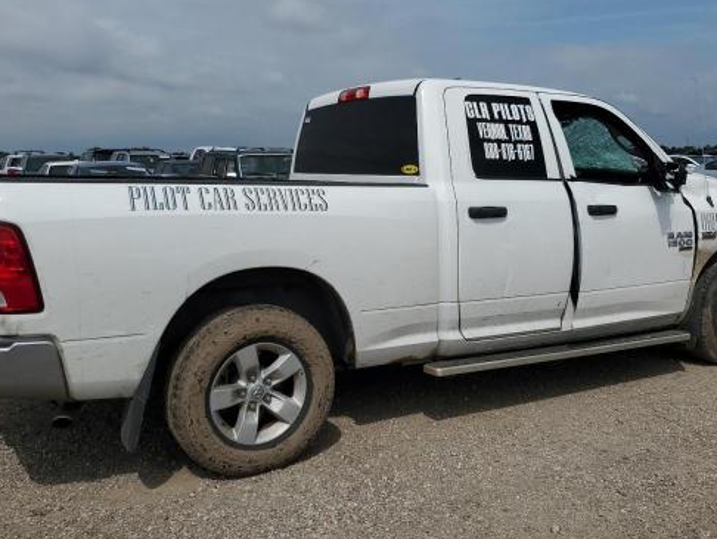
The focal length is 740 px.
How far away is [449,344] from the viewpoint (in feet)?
13.6

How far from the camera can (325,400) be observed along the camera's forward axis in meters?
3.81

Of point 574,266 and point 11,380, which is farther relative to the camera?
point 574,266

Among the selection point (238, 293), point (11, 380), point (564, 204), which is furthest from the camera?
point (564, 204)

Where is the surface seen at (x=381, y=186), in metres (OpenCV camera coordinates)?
(0.12, -0.44, 3.91)

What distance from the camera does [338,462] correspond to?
12.7ft

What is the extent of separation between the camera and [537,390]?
500 cm

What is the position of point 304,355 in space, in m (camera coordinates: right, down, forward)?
(-0.27, 0.43, 3.72)

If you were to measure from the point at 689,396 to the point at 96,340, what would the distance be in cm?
372

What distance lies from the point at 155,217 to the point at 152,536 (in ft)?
4.53

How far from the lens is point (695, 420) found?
174 inches

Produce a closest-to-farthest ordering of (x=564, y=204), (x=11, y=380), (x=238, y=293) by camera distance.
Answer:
(x=11, y=380), (x=238, y=293), (x=564, y=204)

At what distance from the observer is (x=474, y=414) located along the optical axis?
4563 mm

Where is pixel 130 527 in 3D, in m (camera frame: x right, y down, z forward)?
(-1.00, 1.13, 3.22)

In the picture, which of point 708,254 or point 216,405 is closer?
point 216,405

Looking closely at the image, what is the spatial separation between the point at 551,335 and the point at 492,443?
82 cm

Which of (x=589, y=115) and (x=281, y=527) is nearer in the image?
(x=281, y=527)

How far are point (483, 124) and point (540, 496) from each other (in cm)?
211

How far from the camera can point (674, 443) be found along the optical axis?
4076 mm

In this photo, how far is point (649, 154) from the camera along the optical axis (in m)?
4.93

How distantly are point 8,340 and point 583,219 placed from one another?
3.20m

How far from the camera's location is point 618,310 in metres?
4.78

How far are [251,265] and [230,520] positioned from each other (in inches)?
46.1
